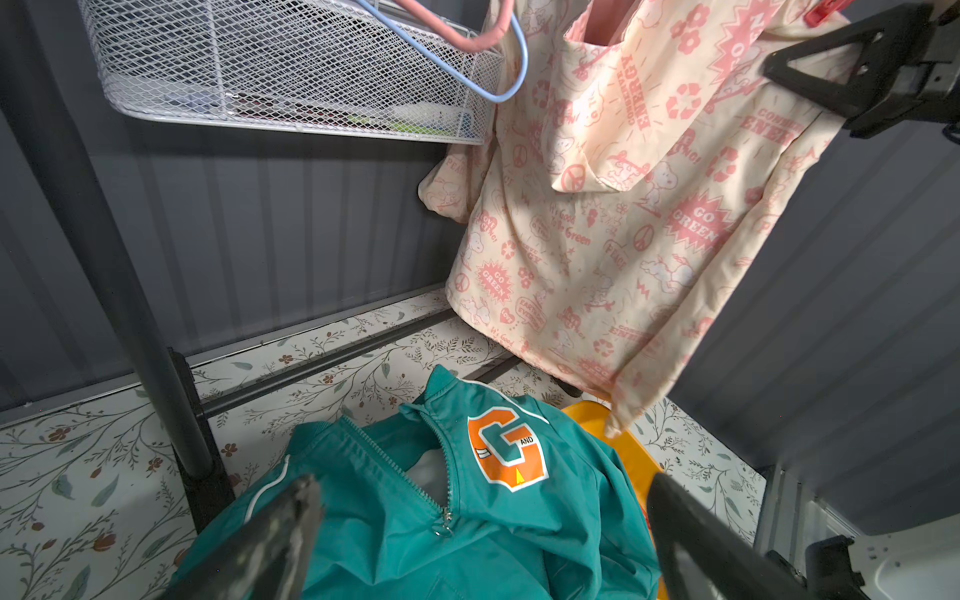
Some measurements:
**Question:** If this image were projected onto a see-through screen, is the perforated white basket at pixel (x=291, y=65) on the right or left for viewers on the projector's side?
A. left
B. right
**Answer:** A

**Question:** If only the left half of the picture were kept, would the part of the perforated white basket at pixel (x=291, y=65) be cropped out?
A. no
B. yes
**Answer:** A

